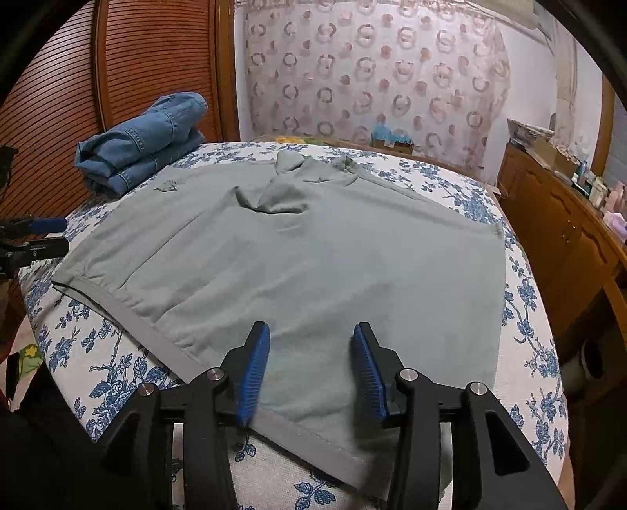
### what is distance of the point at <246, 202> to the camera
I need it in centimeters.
22.7 centimeters.

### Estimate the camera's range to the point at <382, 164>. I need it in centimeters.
31.6 centimeters.

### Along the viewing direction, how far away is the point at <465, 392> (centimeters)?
6.5 centimeters.

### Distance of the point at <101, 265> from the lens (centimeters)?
16.2 centimeters.

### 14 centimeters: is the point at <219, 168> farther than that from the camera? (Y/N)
Y.

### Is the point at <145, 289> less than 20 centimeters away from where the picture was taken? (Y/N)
Y.

